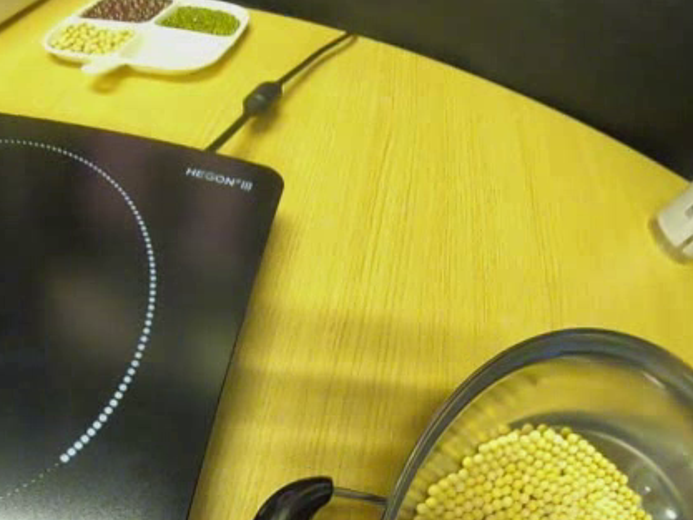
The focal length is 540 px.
| the surface at [299, 374] camera range | 25 cm. |
| the surface at [537, 437] depth estimate | 24 cm. |
| the surface at [537, 437] / the surface at [198, 426] distance | 17 cm. |
| the surface at [530, 426] range from camera | 24 cm. |
| measured depth of the surface at [133, 387] | 18 cm. |
| the surface at [15, 30] depth | 38 cm. |
